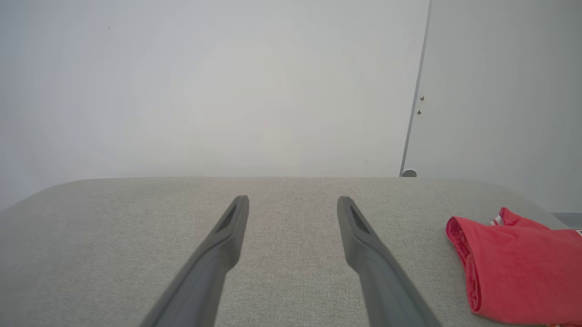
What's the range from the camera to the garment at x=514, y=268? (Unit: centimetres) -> about 21.8 centimetres
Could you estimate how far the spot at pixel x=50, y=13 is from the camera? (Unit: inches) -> about 19.9 inches
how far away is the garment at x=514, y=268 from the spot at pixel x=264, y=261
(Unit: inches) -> about 10.4 inches
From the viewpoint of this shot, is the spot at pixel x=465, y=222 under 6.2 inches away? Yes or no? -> no
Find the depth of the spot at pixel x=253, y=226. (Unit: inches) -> about 12.9 inches
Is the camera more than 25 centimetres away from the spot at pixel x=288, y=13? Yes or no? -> yes
